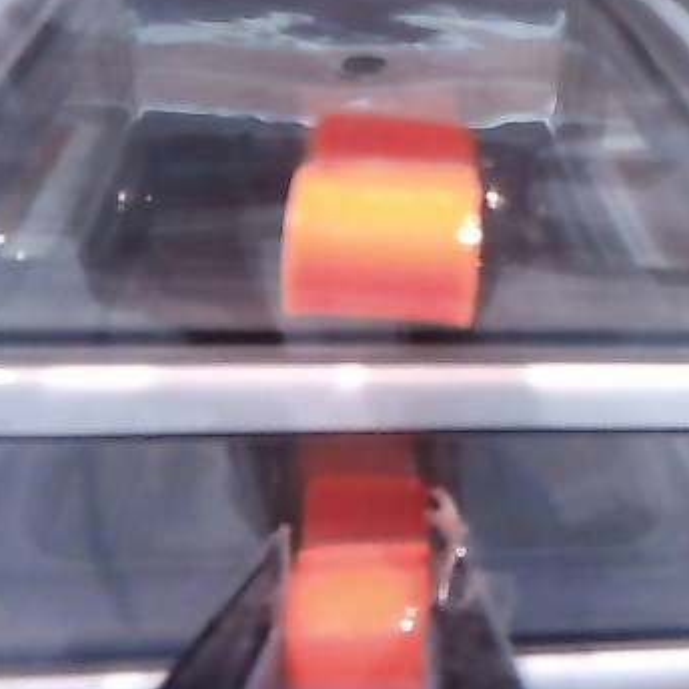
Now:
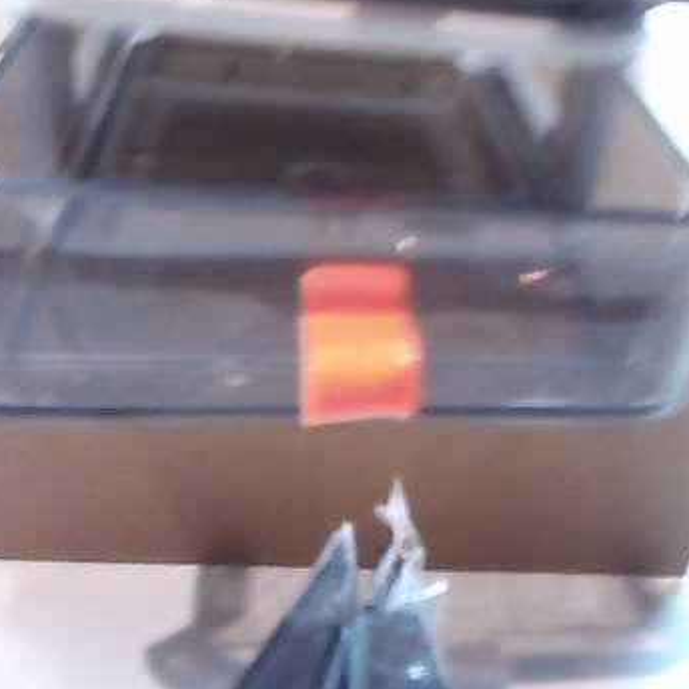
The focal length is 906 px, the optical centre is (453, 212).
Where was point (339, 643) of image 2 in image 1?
on the gripper
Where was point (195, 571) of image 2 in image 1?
out of view
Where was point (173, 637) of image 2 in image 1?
out of view
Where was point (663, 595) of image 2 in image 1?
out of view
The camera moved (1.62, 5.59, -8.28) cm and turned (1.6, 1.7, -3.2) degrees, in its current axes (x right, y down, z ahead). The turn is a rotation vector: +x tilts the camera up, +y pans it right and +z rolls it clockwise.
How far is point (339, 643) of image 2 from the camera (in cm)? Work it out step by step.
In image 1: it moves with the camera, so can't triangulate
Depth by eye ~ 8.7 cm
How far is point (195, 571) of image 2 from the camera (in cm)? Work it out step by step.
In image 1: out of view, so can't triangulate
Depth by eye ~ 24.0 cm
